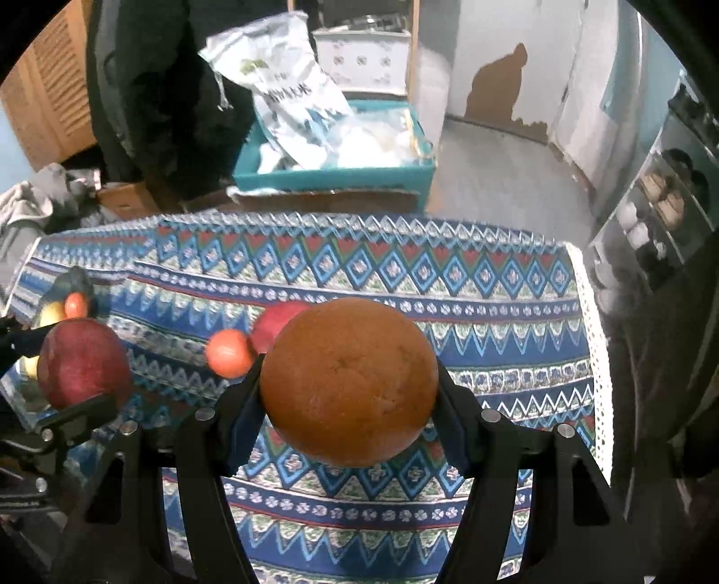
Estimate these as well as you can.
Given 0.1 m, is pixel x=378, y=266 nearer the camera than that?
No.
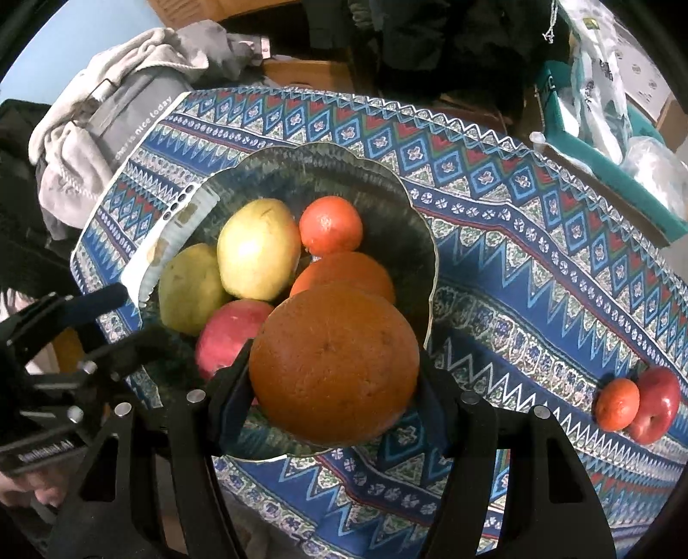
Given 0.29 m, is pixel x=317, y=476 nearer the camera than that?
Yes.
